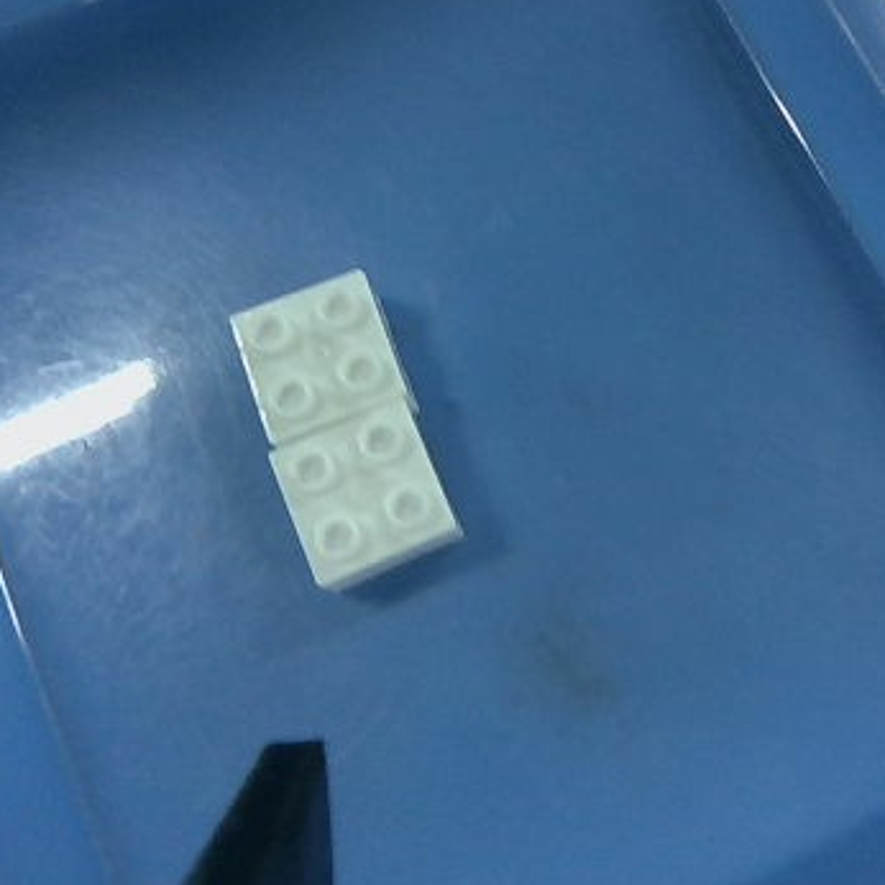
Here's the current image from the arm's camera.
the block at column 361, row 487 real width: 3.1 cm
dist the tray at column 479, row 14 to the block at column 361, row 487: 13.1 cm
